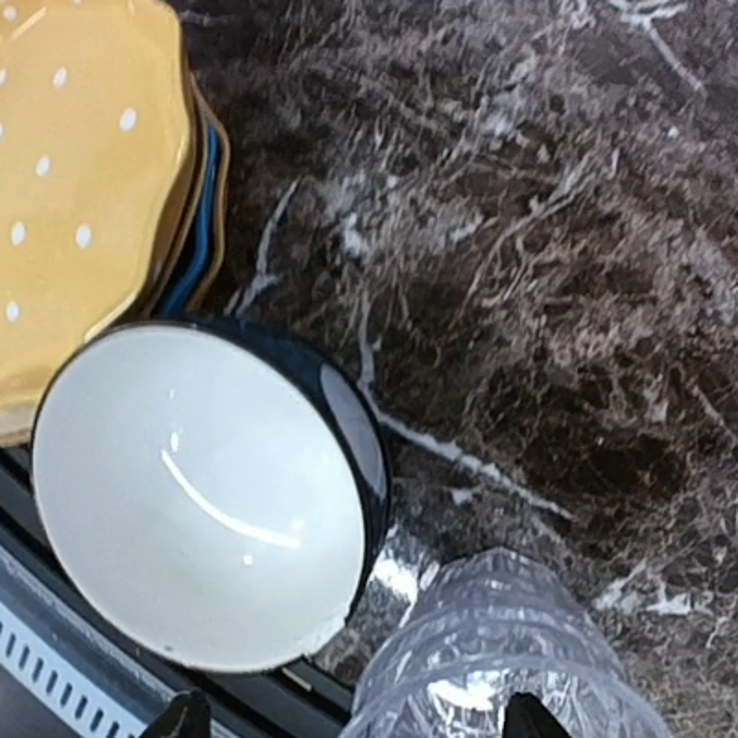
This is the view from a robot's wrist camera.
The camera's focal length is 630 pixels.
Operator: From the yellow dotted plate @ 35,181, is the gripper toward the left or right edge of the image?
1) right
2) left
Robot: 1
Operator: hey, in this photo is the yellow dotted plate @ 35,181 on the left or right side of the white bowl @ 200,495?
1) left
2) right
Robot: 1
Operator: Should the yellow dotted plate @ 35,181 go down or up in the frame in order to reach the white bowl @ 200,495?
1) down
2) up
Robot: 1
